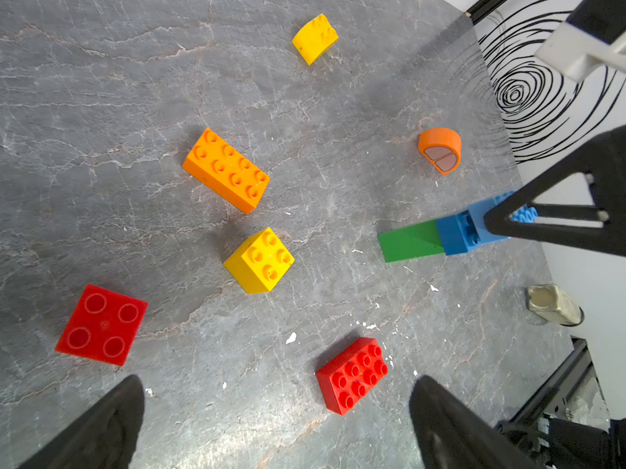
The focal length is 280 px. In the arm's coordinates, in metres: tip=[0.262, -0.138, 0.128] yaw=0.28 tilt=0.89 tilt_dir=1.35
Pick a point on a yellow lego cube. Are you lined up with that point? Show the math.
Yellow lego cube: at (261, 259)
Spot straight below the gripper: (190, 349)
Offset right in the picture ≈ 0.034 m
Offset up in the picture ≈ 0.057 m
Picture right, in the arm's axes = (cos(yaw), sin(yaw)) = (cos(0.28), sin(0.28)) = (0.961, 0.276)
Picture up, in the arm's axes = (-sin(yaw), cos(yaw)) = (-0.276, 0.961)
Move = offset right * picture right + offset up * picture up = 0.034 * (0.961, 0.276) + 0.057 * (-0.276, 0.961) = (0.017, 0.064) m
Goal = tip + move = (0.262, -0.138) + (0.017, 0.064) = (0.279, -0.074) m
Length of the move = sqrt(0.017^2 + 0.064^2) = 0.066 m
Lined up (within 0.02 m)? 0.066 >= 0.02, so no
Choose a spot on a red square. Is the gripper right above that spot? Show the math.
Red square: at (101, 330)
Spot straight below the gripper: (190, 349)
Offset right in the picture ≈ -0.056 m
Offset up in the picture ≈ 0.015 m
Picture right, in the arm's axes = (cos(yaw), sin(yaw)) = (cos(0.28), sin(0.28)) = (0.961, 0.276)
Picture up, in the arm's axes = (-sin(yaw), cos(yaw)) = (-0.276, 0.961)
Move = offset right * picture right + offset up * picture up = -0.056 * (0.961, 0.276) + 0.015 * (-0.276, 0.961) = (-0.058, -0.001) m
Goal = tip + move = (0.262, -0.138) + (-0.058, -0.001) = (0.204, -0.139) m
Length of the move = sqrt((-0.058)^2 + (-0.001)^2) = 0.058 m
Lined up (within 0.02 m)? 0.058 >= 0.02, so no
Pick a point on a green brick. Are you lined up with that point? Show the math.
Green brick: at (411, 242)
Spot straight below the gripper: (190, 349)
Offset right in the picture ≈ 0.204 m
Offset up in the picture ≈ 0.088 m
Picture right, in the arm's axes = (cos(yaw), sin(yaw)) = (cos(0.28), sin(0.28)) = (0.961, 0.276)
Picture up, in the arm's axes = (-sin(yaw), cos(yaw)) = (-0.276, 0.961)
Move = offset right * picture right + offset up * picture up = 0.204 * (0.961, 0.276) + 0.088 * (-0.276, 0.961) = (0.172, 0.141) m
Goal = tip + move = (0.262, -0.138) + (0.172, 0.141) = (0.434, 0.003) m
Length of the move = sqrt(0.172^2 + 0.141^2) = 0.222 m
Lined up (within 0.02 m)? 0.222 >= 0.02, so no
